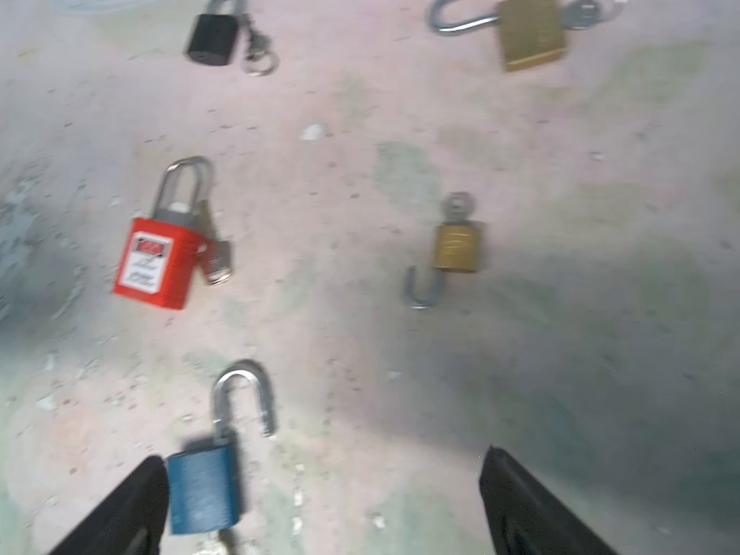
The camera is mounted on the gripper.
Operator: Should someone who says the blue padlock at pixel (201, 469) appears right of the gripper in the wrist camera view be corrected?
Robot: Yes.
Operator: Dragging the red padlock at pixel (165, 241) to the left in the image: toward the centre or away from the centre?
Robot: Away from the centre.
